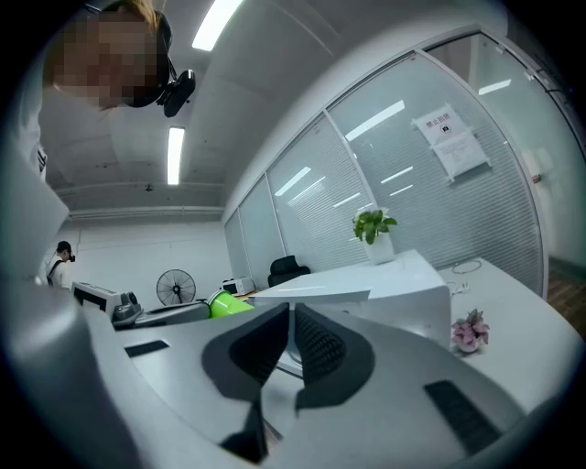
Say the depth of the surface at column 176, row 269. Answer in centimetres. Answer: From the lens, the surface at column 176, row 269 is about 236.9cm away.
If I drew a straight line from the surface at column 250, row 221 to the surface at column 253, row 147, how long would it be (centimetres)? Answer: The segment joining the surface at column 250, row 221 and the surface at column 253, row 147 has a length of 128.0cm.
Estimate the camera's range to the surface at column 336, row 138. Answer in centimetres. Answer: The surface at column 336, row 138 is at a depth of 108.1cm.
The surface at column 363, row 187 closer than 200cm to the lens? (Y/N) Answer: Y
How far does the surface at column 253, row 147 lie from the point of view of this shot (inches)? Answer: The depth of the surface at column 253, row 147 is 82.3in.
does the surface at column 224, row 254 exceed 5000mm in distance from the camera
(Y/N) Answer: N
